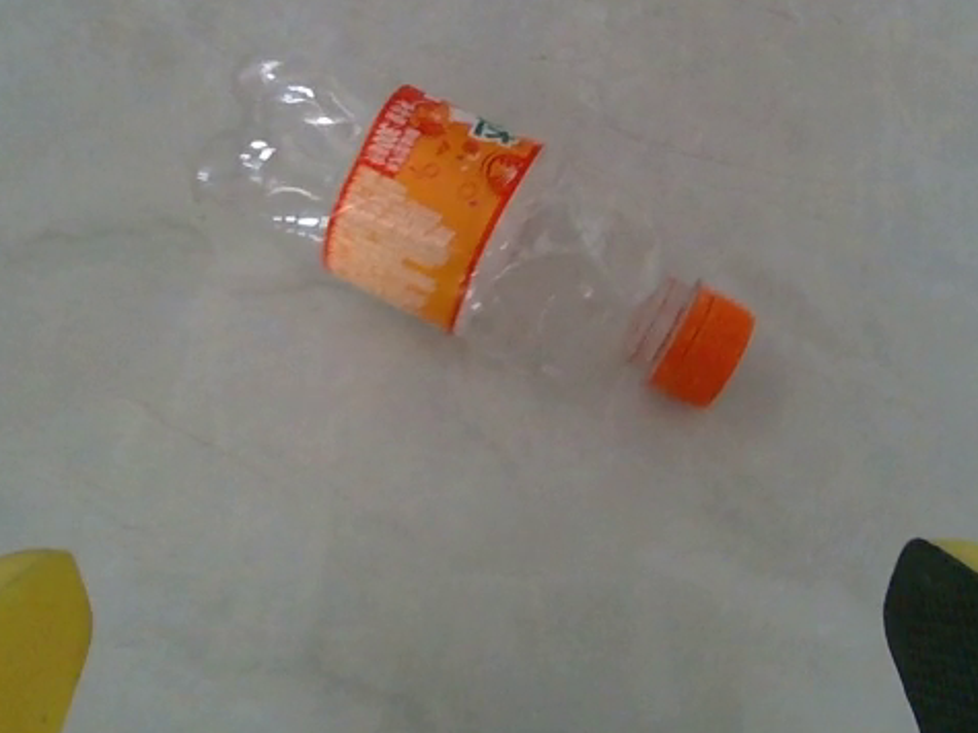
The orange cap at pixel (705, 346) lands on which side, left or right, if the image is flipped top-to-bottom?
Answer: Right.
If a crop box centered on the bottle at pixel (464, 252) were slid until it was centered on the orange cap at pixel (705, 346), would it slide right or left?
Answer: Right.
